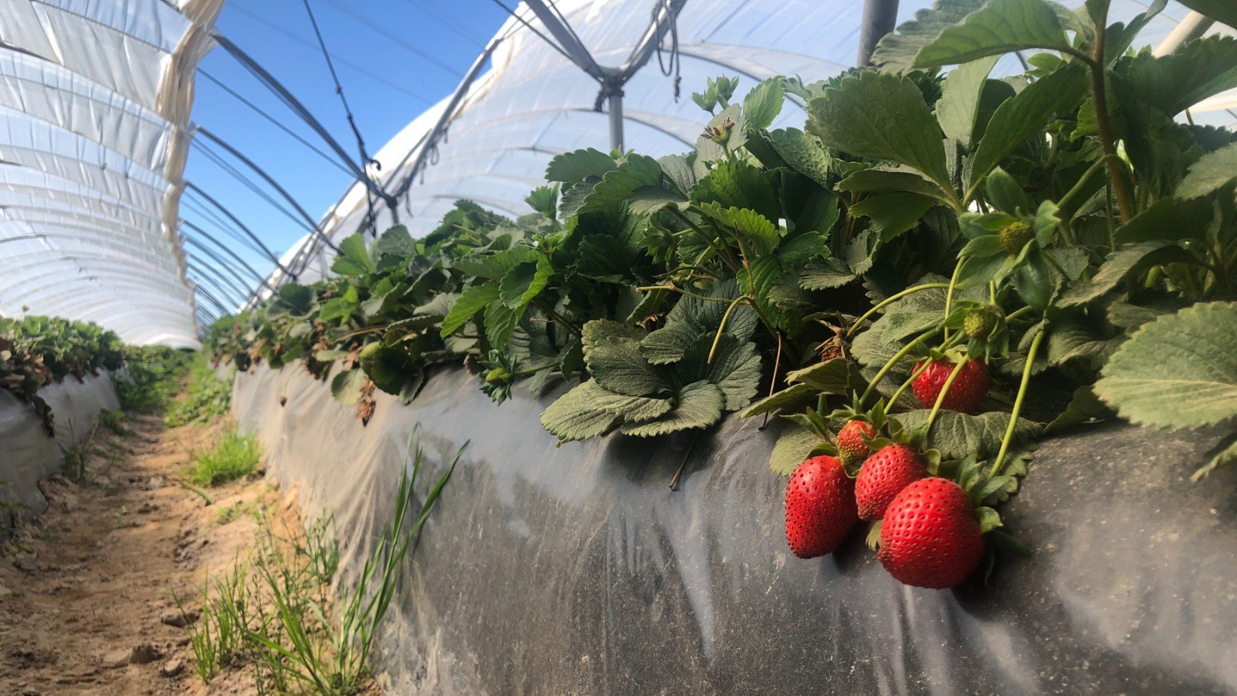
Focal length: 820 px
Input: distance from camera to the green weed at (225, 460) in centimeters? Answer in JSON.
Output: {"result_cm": 175}
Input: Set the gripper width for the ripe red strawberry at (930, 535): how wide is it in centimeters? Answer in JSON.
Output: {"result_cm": 4}
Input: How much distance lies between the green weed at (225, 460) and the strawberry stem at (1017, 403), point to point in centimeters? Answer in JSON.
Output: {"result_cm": 176}
